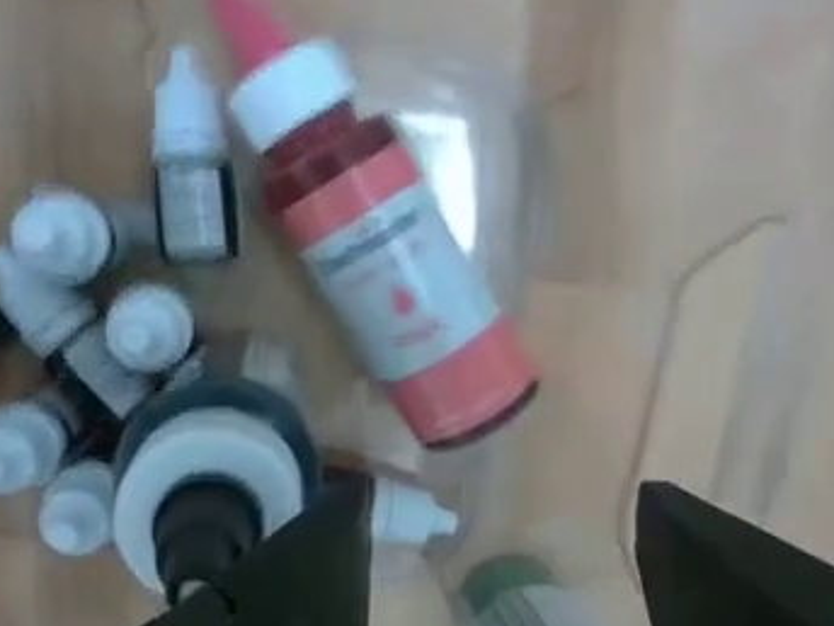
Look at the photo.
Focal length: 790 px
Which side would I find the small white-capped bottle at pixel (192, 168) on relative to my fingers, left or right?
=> That's left.
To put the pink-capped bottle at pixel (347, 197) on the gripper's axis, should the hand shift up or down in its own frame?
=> It's up.
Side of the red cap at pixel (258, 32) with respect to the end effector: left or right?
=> Going by the photo, left.
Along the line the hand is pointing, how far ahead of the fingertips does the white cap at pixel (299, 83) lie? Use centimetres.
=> Around 8.3 centimetres to go.
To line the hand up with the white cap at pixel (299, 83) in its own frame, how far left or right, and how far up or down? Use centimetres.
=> It's 3.8 centimetres to the left and 5.5 centimetres up.
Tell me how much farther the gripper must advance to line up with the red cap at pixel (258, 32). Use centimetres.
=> Roughly 9.2 centimetres ahead of the tips.
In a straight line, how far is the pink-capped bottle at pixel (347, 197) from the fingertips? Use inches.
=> I'd put it at 3.5 inches.
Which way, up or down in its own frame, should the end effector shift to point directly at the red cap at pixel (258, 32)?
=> For pointing at the red cap at pixel (258, 32), the required vertical shift in the tool frame is up.
